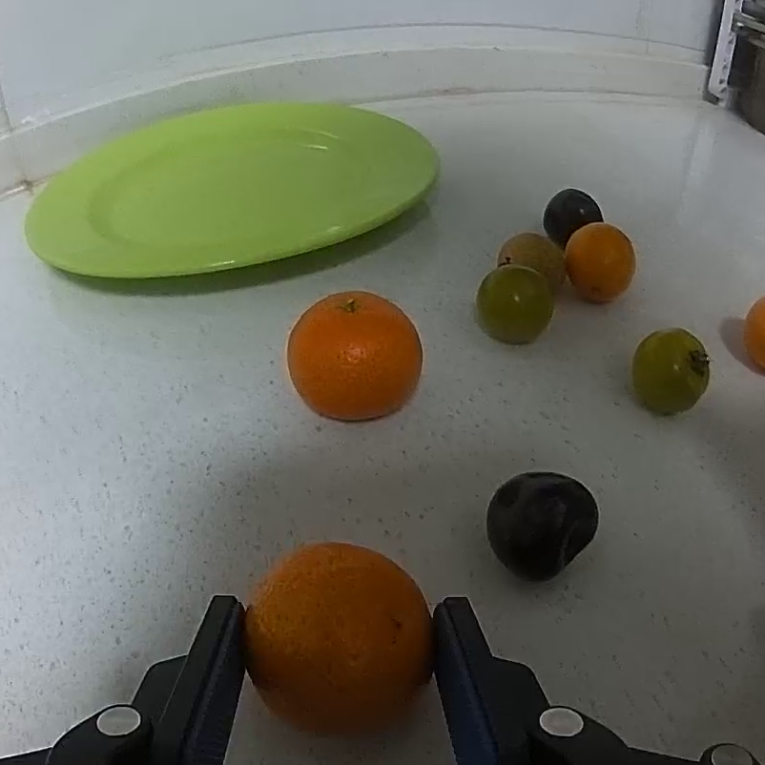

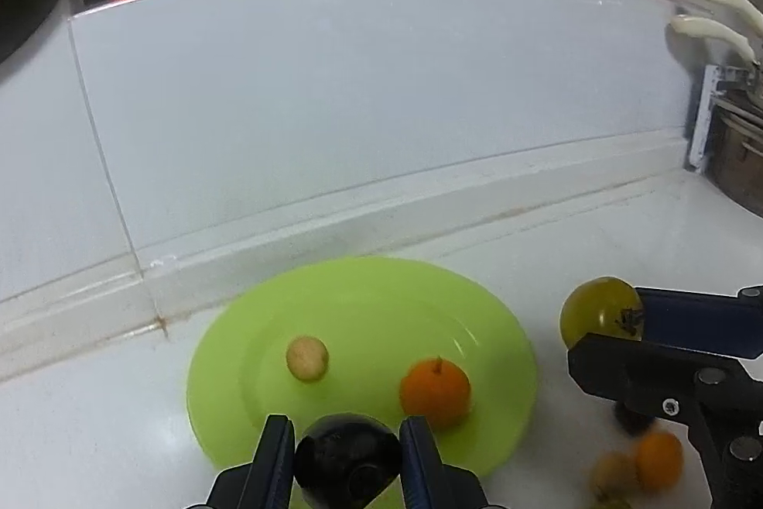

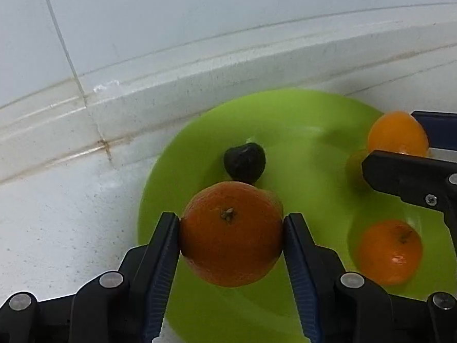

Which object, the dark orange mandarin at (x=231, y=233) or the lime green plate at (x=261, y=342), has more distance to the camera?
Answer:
the lime green plate
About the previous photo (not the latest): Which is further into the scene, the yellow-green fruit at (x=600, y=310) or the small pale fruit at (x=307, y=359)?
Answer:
the small pale fruit
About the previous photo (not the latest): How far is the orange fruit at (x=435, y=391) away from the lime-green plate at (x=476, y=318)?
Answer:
about 9.0 cm
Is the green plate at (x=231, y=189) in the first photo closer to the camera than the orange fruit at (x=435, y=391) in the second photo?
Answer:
no
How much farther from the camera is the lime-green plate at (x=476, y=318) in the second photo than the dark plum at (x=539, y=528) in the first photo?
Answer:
18.7 cm
